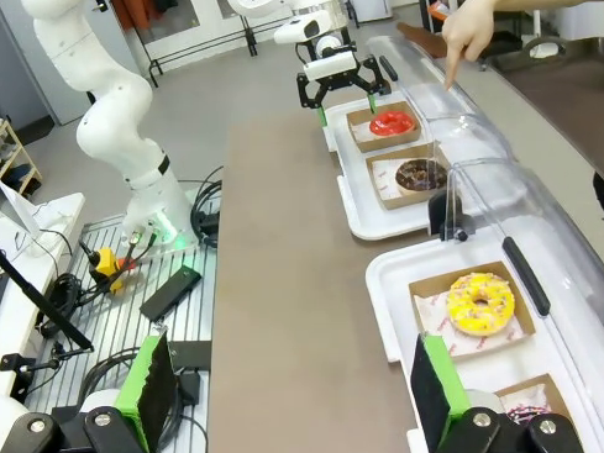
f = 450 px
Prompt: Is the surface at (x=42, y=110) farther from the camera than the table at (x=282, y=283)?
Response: Yes.

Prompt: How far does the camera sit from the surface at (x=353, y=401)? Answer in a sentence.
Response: Relative to the camera, the surface at (x=353, y=401) sits at a depth of 54.1 cm.

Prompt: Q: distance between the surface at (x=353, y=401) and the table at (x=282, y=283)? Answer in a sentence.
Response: The distance separating the surface at (x=353, y=401) and the table at (x=282, y=283) is roughly 24.2 cm.

